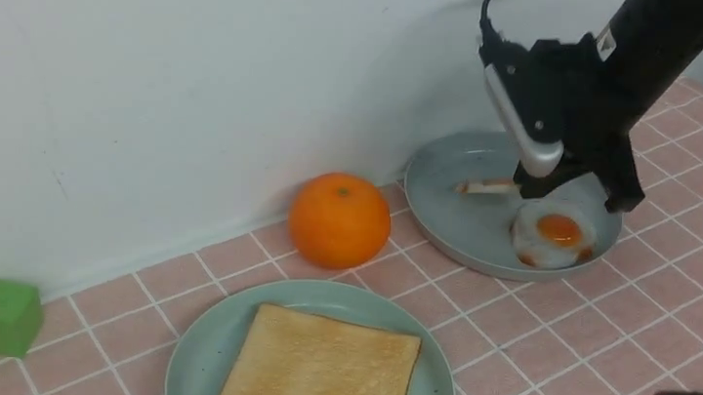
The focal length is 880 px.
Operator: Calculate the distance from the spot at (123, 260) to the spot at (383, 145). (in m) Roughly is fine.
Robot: 0.24 meters or so.
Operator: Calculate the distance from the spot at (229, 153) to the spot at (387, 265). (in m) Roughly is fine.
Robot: 0.16 meters or so.
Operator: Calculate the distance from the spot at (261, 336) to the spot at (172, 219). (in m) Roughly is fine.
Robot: 0.13 meters or so.
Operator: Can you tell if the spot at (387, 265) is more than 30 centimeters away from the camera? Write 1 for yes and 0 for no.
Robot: 1
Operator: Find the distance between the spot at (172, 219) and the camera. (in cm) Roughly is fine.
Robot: It's 67 centimeters away.
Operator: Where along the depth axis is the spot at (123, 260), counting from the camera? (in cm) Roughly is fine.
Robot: Estimated at 67 centimeters.
